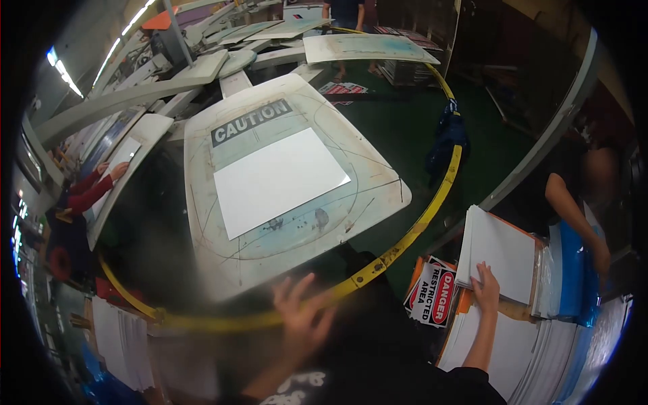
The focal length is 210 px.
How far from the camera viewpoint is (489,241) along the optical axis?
502mm

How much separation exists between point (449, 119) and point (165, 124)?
1.560 meters

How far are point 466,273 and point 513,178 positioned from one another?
29.4cm

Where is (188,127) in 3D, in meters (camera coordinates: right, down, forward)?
(-0.651, -0.365, 0.752)

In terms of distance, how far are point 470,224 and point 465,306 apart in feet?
0.830

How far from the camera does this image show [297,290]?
11.56 inches

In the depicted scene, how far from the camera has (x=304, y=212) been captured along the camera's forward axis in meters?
0.514

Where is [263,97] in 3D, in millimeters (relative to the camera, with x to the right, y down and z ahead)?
(-282, -474, 781)

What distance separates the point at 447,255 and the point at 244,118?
5.682 ft

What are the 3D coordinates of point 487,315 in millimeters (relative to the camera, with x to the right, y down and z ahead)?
(375, 256, 327)

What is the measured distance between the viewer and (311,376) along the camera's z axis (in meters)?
0.232

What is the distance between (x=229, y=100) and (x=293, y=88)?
31.6 centimetres

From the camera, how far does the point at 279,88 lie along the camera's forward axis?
80.2 cm

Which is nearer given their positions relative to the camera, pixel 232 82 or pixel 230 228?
pixel 230 228

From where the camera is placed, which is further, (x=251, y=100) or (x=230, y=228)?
(x=251, y=100)

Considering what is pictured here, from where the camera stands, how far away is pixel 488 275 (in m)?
0.395

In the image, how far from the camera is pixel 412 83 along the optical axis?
75.81 inches

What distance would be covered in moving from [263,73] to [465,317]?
212.2 cm

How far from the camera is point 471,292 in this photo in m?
0.447

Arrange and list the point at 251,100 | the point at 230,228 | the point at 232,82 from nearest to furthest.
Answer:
1. the point at 230,228
2. the point at 251,100
3. the point at 232,82

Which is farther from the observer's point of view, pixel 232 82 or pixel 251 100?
pixel 232 82

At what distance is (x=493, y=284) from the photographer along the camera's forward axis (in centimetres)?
37.2

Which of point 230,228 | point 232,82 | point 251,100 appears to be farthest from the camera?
point 232,82
